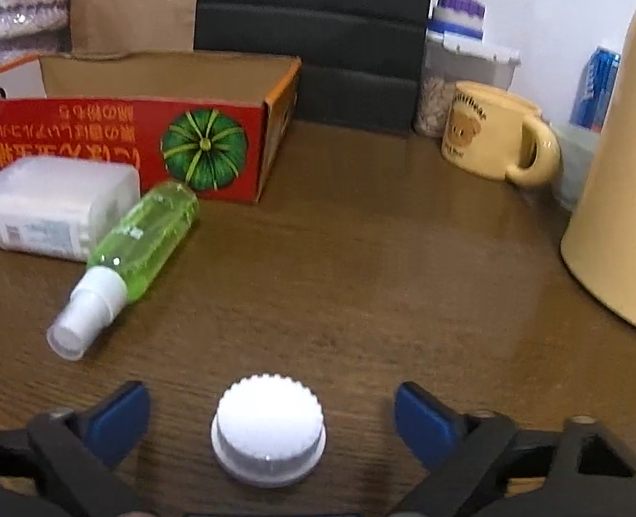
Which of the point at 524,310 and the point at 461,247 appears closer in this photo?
the point at 524,310

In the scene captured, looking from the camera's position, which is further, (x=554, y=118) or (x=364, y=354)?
(x=554, y=118)

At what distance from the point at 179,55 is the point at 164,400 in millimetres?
423

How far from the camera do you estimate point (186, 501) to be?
0.442 ft

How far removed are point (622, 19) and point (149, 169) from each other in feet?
2.13

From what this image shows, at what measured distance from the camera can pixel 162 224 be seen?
228 mm

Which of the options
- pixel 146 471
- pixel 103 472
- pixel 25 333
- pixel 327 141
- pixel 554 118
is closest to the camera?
pixel 103 472

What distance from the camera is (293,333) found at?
0.21m

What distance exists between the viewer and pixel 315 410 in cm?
15.7

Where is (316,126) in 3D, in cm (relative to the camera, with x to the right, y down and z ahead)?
(0.0, -14.4, 49.3)

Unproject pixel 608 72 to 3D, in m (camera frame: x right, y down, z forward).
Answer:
(0.388, -0.247, 0.487)

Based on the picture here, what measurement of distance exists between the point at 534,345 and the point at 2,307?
27.9 centimetres

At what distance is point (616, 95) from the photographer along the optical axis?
0.836 ft

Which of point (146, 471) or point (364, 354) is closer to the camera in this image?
point (146, 471)

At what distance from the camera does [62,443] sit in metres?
0.07

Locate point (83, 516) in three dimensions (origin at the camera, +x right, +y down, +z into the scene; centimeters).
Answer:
(-3.4, 3.8, 5.4)

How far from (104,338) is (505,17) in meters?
0.60

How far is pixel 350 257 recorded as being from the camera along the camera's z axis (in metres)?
0.28

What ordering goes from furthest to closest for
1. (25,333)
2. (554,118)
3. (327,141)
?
(554,118) → (327,141) → (25,333)

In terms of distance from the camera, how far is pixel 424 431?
0.11 metres

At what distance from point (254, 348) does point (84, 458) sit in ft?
0.45

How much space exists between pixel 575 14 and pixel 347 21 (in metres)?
0.34

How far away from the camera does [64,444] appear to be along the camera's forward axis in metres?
0.07
